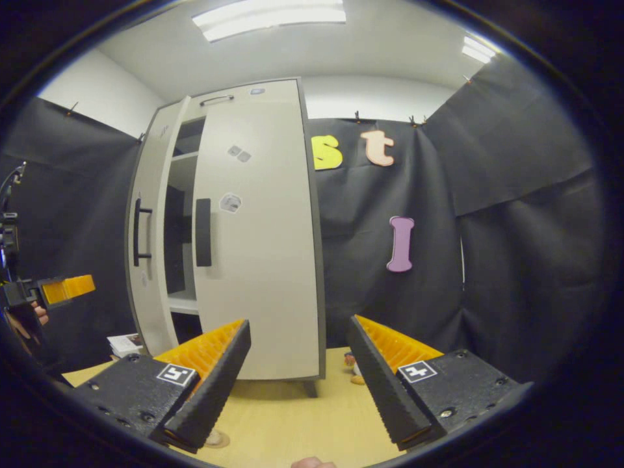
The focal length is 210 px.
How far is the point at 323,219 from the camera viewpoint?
3.283 feet

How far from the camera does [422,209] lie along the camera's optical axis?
96.7cm

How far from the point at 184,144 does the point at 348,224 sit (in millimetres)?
817

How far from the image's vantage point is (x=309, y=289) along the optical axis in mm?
427

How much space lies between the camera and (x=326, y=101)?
1.15 m

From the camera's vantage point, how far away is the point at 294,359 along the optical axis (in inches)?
16.07

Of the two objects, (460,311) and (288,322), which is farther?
(460,311)

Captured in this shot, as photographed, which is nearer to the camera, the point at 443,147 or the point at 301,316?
the point at 301,316

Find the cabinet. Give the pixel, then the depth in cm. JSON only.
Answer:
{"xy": [240, 227], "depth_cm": 42.8}

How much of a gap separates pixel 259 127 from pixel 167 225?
1.607 feet

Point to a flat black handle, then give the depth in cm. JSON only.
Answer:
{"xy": [203, 232], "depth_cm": 40.9}

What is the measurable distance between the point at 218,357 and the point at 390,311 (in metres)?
1.03

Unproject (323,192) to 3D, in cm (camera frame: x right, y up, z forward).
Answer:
(5.9, 23.6, 101.8)

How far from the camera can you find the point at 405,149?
3.333ft

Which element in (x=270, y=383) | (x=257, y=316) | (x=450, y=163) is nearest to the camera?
(x=257, y=316)

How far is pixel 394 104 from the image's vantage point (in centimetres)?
109.2

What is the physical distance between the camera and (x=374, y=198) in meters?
1.00

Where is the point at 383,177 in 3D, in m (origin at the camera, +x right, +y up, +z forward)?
(0.375, 0.331, 1.009)

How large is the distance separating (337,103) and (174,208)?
4.056ft
